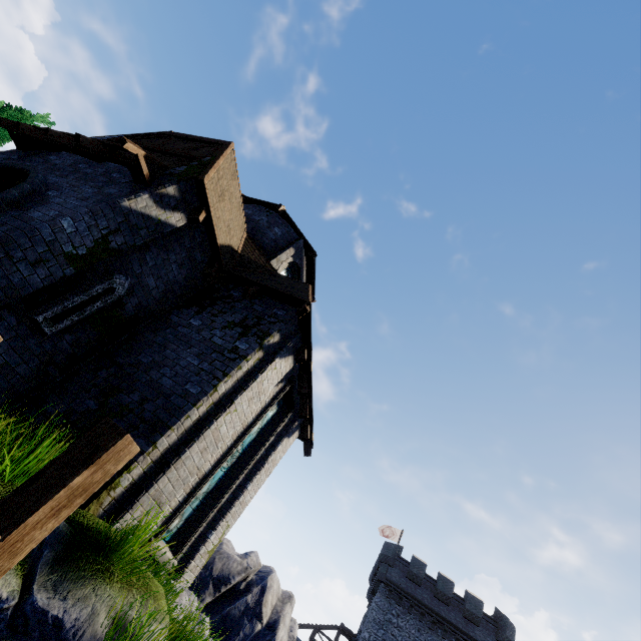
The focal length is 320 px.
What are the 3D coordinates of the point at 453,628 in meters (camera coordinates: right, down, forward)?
(11.24, 26.08, 27.14)

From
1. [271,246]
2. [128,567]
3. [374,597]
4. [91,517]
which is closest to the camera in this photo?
[128,567]

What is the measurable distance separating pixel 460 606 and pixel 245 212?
36482mm

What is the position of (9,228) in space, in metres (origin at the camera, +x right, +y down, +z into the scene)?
(-5.30, -1.56, 5.46)

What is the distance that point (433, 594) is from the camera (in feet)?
94.4

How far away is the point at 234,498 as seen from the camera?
362 inches

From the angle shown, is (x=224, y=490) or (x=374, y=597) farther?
(x=374, y=597)

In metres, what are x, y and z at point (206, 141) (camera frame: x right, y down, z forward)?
(-3.73, -5.87, 10.52)

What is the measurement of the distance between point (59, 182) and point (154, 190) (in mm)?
2438

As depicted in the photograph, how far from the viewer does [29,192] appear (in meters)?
6.59

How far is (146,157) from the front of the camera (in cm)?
698

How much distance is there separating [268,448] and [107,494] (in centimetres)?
555

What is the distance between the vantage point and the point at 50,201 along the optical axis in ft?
21.4

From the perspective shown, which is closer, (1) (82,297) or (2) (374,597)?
(1) (82,297)

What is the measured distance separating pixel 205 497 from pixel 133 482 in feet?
10.6

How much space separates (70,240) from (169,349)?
290cm

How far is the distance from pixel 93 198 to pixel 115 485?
5.50 metres

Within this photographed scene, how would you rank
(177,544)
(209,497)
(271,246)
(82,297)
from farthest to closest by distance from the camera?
1. (271,246)
2. (209,497)
3. (177,544)
4. (82,297)

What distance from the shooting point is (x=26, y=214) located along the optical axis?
5910mm

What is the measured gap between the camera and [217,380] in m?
6.89

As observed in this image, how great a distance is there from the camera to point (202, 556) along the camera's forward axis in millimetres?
8508

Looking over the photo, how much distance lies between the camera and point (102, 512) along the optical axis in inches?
208
